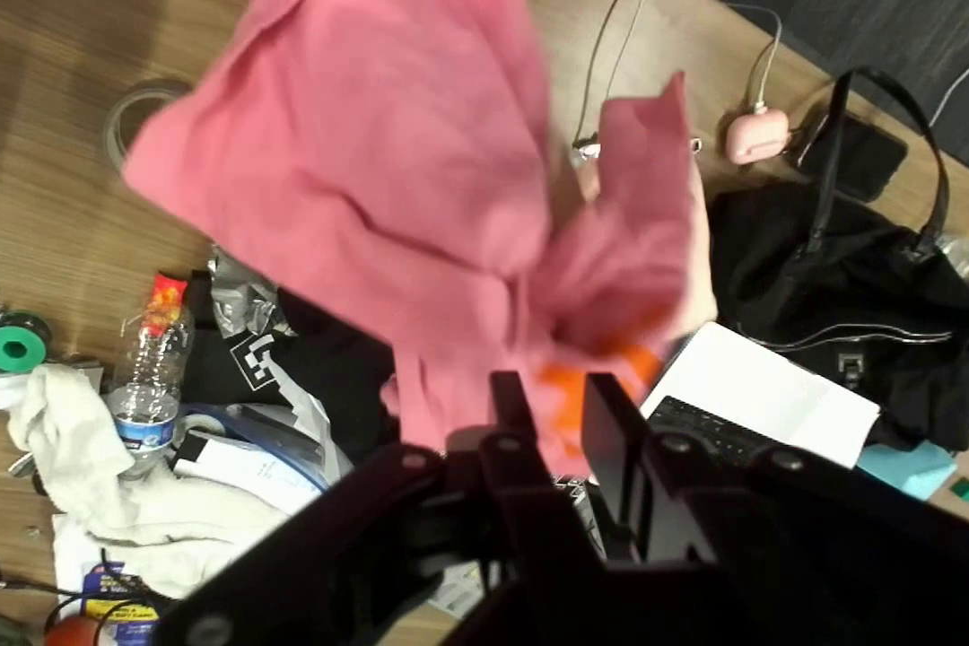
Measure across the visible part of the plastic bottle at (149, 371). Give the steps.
True size ≈ 21.1 cm
Opposite edges: (126, 479), (169, 278)
Size in pixels = √((169 − 126)² + (479 − 278)²) = 206 px
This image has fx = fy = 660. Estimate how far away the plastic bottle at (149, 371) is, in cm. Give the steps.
Distance from the camera = focal length × true size / size in pixels = 660 × 21.1 / 206 = 67.6 cm
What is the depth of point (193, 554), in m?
0.783
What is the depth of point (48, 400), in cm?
61.5
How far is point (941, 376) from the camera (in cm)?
95.7
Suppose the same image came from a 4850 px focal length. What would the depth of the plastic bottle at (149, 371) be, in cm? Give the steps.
Distance from the camera = focal length × true size / size in pixels = 4850 × 21.1 / 206 = 496.8 cm
